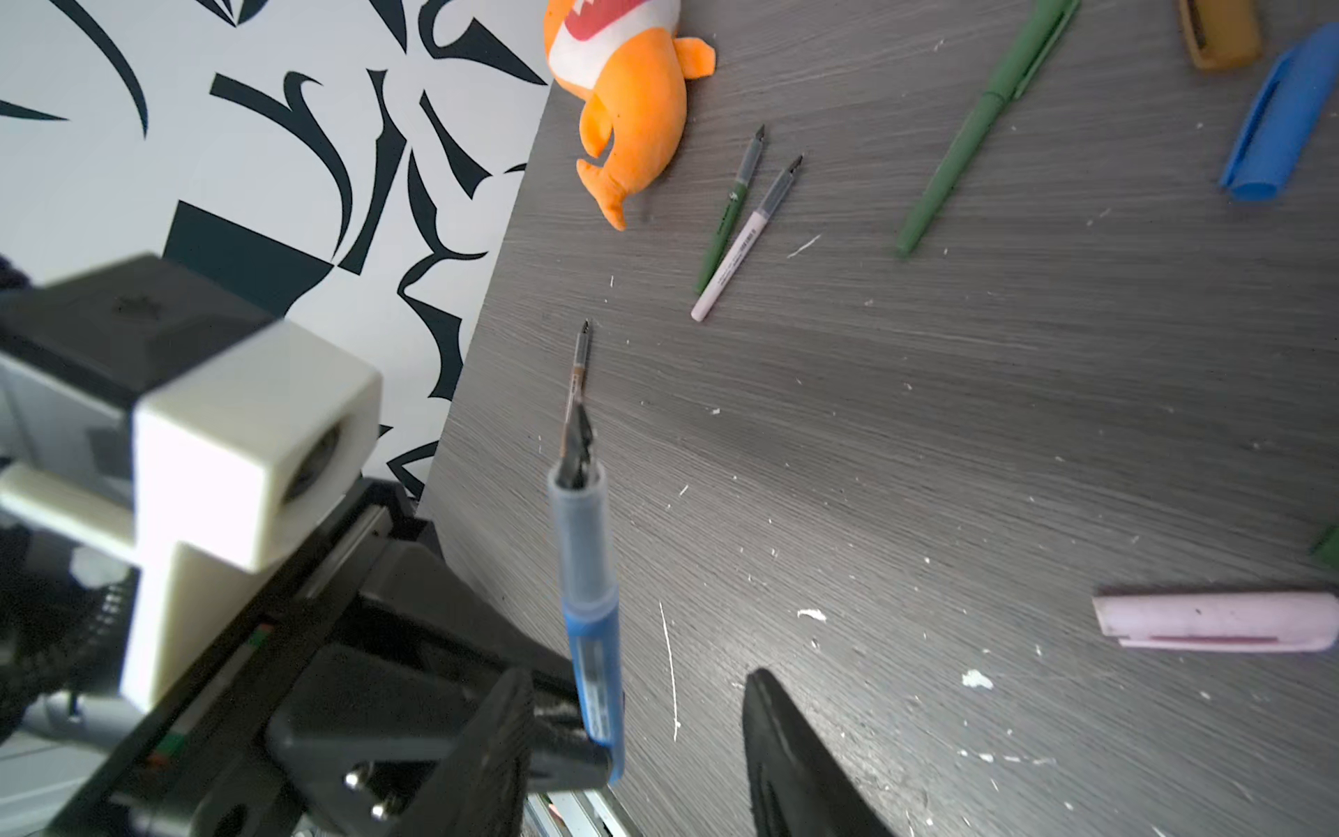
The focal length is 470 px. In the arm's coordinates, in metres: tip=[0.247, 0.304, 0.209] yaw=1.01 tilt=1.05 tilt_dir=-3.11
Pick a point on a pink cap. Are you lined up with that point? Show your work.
Pink cap: at (1151, 626)
Spot straight below the gripper: (912, 636)
Offset right in the image ≈ 0.083 m
Offset up in the image ≈ 0.007 m
Image right, in the arm's axes = (cos(yaw), sin(yaw)) = (cos(1.01), sin(1.01)) = (0.532, 0.847)
Image up, in the arm's axes = (-sin(yaw), cos(yaw)) = (-0.847, 0.532)
Move = offset right × image right + offset up × image up = 0.083 × (0.532, 0.847) + 0.007 × (-0.847, 0.532) = (0.038, 0.074) m
Goal = tip + move = (0.247, 0.304) + (0.038, 0.074) = (0.285, 0.378) m
Length of the move = √(0.038² + 0.074²) = 0.083 m
Lined up (within 0.02 m)? 0.083 ≥ 0.02, so no
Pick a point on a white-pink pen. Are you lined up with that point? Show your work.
White-pink pen: at (783, 181)
Spot straight below the gripper: (912, 636)
Offset right in the image ≈ -0.027 m
Offset up in the image ≈ 0.271 m
Image right, in the arm's axes = (cos(yaw), sin(yaw)) = (cos(1.01), sin(1.01)) = (0.532, 0.847)
Image up, in the arm's axes = (-sin(yaw), cos(yaw)) = (-0.847, 0.532)
Move = offset right × image right + offset up × image up = -0.027 × (0.532, 0.847) + 0.271 × (-0.847, 0.532) = (-0.244, 0.121) m
Goal = tip + move = (0.247, 0.304) + (-0.244, 0.121) = (0.003, 0.425) m
Length of the move = √((-0.244)² + 0.121²) = 0.272 m
Lined up (within 0.02 m)? 0.272 ≥ 0.02, so no
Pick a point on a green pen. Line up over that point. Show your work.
Green pen: at (755, 146)
Spot straight below the gripper: (912, 636)
Offset right in the image ≈ -0.044 m
Offset up in the image ≈ 0.310 m
Image right, in the arm's axes = (cos(yaw), sin(yaw)) = (cos(1.01), sin(1.01)) = (0.532, 0.847)
Image up, in the arm's axes = (-sin(yaw), cos(yaw)) = (-0.847, 0.532)
Move = offset right × image right + offset up × image up = -0.044 × (0.532, 0.847) + 0.310 × (-0.847, 0.532) = (-0.286, 0.128) m
Goal = tip + move = (0.247, 0.304) + (-0.286, 0.128) = (-0.039, 0.432) m
Length of the move = √((-0.286)² + 0.128²) = 0.313 m
Lined up before the move (within 0.02 m)? 0.313 ≥ 0.02, so no
